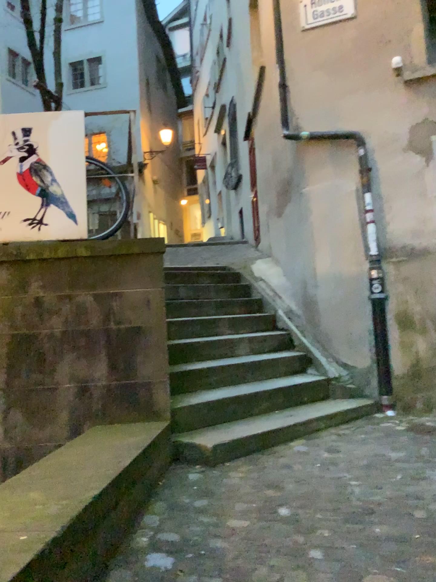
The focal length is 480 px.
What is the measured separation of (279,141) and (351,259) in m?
1.51

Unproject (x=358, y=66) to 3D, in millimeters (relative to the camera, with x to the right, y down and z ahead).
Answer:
(1296, -1997, 4367)

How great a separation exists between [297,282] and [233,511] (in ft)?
9.70

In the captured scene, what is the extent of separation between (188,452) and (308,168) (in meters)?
2.92

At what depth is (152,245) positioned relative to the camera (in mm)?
3146

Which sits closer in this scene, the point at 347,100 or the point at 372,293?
the point at 372,293

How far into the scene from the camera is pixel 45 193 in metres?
3.21

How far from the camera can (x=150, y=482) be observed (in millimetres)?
2562

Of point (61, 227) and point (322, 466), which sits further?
point (61, 227)

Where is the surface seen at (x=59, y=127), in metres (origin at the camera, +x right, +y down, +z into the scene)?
(-1.09, -1.08, 3.29)

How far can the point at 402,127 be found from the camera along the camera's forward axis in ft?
13.9

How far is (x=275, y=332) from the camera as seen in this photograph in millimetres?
4668

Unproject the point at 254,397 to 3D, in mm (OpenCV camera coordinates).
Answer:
(285, 865, 3654)

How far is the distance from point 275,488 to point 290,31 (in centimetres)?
411

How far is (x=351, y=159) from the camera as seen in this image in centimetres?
434

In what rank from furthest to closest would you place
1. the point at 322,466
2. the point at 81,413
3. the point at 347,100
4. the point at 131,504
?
the point at 347,100, the point at 81,413, the point at 322,466, the point at 131,504

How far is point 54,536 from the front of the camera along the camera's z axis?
153 centimetres

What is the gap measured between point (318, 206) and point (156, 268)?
6.55 feet

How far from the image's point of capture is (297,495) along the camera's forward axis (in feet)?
7.91

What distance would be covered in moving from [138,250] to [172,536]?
1.72m

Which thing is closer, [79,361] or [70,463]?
[70,463]

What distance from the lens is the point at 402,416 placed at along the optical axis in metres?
3.64

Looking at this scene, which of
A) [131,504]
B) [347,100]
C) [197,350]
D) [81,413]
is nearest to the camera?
[131,504]
